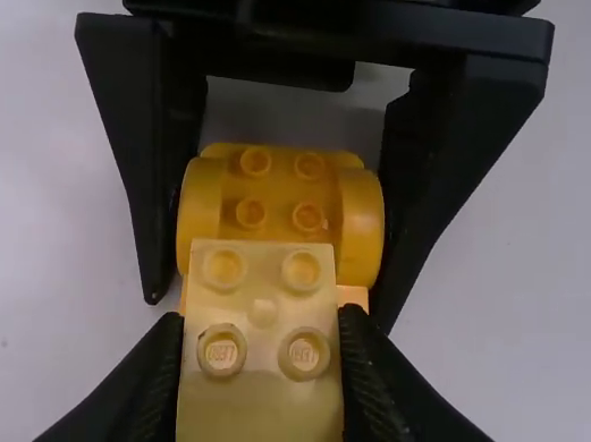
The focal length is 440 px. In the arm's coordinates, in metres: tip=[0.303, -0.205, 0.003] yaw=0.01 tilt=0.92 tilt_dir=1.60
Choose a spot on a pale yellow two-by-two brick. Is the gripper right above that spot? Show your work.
Pale yellow two-by-two brick: at (261, 312)
Where the gripper would land: (261, 334)
Offset right in the image ~ 0.000 m
Offset up in the image ~ 0.004 m
Image right, in the arm's axes = (cos(yaw), sin(yaw)) = (cos(0.01), sin(0.01)) = (1.000, 0.010)
Image up, in the arm's axes = (-sin(yaw), cos(yaw)) = (-0.010, 1.000)
Move = offset right * image right + offset up * image up = 0.000 * (1.000, 0.010) + 0.004 * (-0.010, 1.000) = (0.000, 0.004) m
Goal = tip + move = (0.303, -0.205) + (0.000, 0.004) = (0.303, -0.201) m
Length of the move = sqrt(0.000**2 + 0.004**2) = 0.004 m
Lined up (within 0.02 m)? 0.004 < 0.02, so yes
